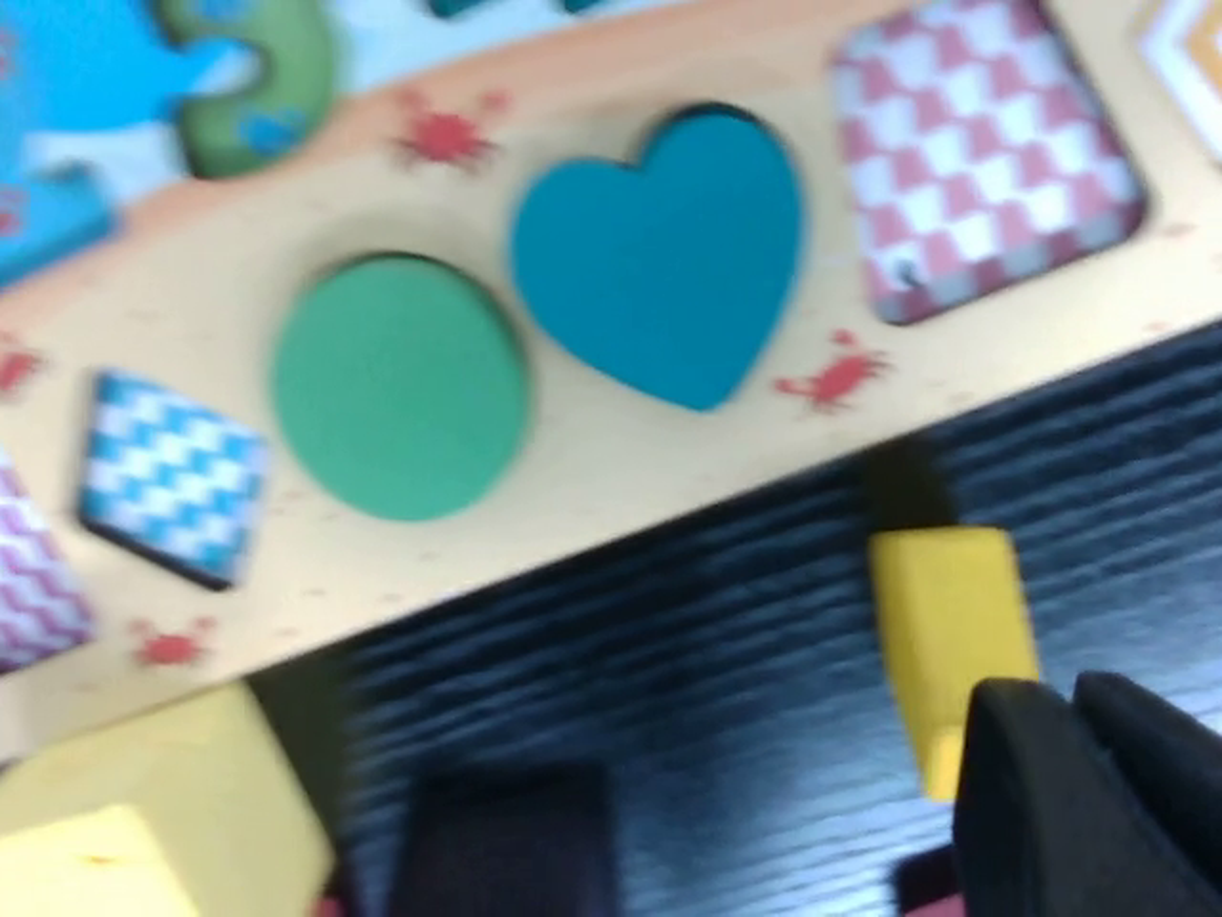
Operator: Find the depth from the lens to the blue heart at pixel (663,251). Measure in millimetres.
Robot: The depth is 139 millimetres.
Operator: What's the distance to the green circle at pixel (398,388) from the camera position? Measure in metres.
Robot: 0.147 metres or so.
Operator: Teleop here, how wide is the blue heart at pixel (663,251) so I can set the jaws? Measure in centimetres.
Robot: Somewhere near 3.2 centimetres.
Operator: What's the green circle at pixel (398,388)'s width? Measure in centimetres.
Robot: Approximately 3.3 centimetres.
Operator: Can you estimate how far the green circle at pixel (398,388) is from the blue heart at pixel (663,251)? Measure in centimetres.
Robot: Approximately 3.8 centimetres.
